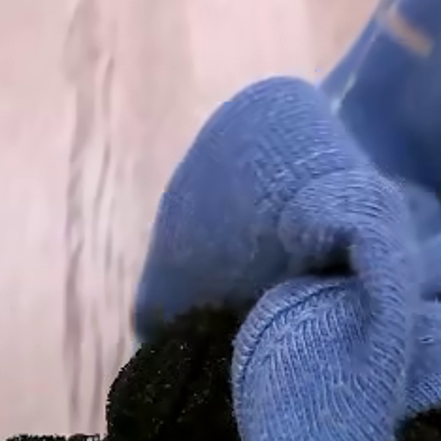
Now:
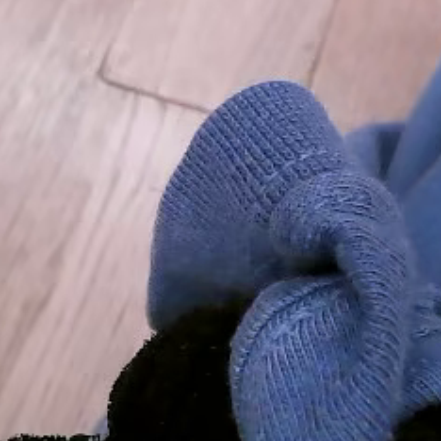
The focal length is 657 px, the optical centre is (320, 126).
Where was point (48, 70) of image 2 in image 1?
out of view
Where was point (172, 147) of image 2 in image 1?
out of view
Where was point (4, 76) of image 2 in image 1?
out of view
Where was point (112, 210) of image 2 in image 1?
out of view
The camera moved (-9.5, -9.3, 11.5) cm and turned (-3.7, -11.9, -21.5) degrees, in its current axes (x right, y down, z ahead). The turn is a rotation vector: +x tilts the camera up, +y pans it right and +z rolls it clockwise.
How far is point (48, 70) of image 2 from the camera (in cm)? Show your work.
In image 1: out of view, so can't triangulate
Estimated depth ≈ 26.4 cm
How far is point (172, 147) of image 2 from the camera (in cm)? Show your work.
In image 1: out of view, so can't triangulate
Estimated depth ≈ 25.9 cm
